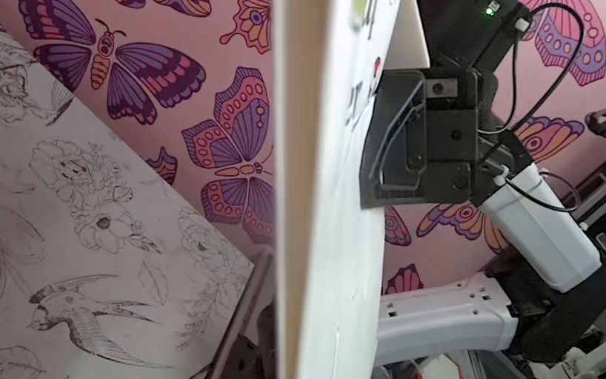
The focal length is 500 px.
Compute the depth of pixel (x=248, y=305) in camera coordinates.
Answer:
Pixel (x=248, y=305) is at a depth of 0.685 metres.
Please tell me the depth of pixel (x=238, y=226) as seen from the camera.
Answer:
The distance from the camera to pixel (x=238, y=226) is 0.803 metres.
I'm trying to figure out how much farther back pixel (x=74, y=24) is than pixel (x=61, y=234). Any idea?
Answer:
Subtracting the depth of pixel (x=61, y=234) from that of pixel (x=74, y=24) gives 0.194 metres.
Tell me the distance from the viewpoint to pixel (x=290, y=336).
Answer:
Measured from the camera, pixel (x=290, y=336) is 0.073 metres away.
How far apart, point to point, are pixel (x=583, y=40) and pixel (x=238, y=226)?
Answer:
From pixel (x=583, y=40) to pixel (x=238, y=226) it is 0.555 metres.
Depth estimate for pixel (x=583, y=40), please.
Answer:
Pixel (x=583, y=40) sits 0.645 metres from the camera.
